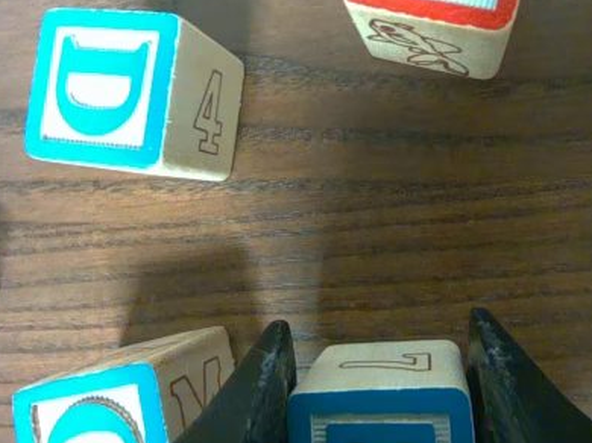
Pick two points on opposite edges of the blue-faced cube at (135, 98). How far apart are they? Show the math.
Real size ≈ 3.0 cm
Edges: (126, 170), (146, 12)
Apparent size = √((146 − 126)² + (170 − 12)²) = 159 px
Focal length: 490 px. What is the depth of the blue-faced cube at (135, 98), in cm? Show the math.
Depth = focal length × real size / apparent size = 490 × 3.0 / 159 = 9.2 cm
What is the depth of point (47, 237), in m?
0.126
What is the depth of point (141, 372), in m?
0.087
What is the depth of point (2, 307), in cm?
12.7
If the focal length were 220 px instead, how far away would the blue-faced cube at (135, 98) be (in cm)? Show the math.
Depth = focal length × real size / apparent size = 220 × 3.0 / 159 = 4.2 cm
